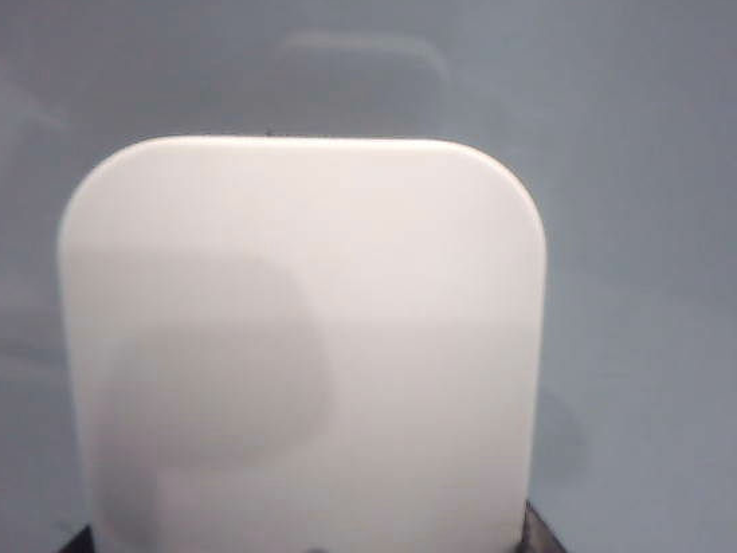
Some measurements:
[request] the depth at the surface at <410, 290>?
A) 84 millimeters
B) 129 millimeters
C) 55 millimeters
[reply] A) 84 millimeters
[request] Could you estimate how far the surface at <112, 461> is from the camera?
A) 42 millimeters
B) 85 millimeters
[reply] B) 85 millimeters
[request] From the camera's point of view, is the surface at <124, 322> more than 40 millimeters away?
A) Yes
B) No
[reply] A) Yes
